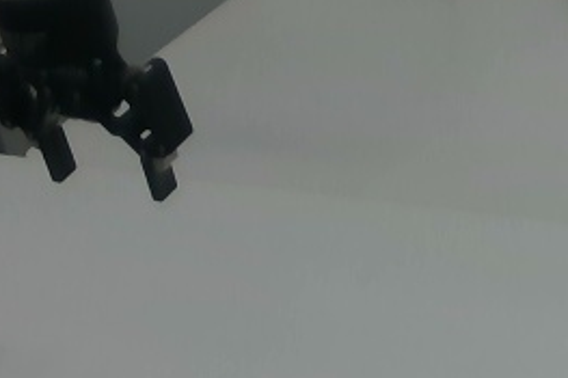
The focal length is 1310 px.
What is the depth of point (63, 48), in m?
0.830
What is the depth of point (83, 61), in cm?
84.0
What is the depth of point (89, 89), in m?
0.867
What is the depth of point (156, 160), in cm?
88.6
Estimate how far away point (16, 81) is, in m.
0.910
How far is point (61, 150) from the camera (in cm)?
94.8
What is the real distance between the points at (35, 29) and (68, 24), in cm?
2.0
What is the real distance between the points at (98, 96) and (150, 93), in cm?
4.4
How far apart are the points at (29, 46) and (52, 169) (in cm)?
13.3
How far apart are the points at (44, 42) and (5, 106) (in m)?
0.111
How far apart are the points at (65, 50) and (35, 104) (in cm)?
7.7
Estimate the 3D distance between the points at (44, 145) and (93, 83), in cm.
9.2
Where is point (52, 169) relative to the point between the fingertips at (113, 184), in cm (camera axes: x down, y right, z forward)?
-1.1, -4.5, 0.7
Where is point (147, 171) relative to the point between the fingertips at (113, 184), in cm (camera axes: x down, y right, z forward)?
-0.6, 3.1, -4.5
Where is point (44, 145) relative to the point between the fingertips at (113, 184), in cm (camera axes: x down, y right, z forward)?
-2.7, -4.8, -0.5
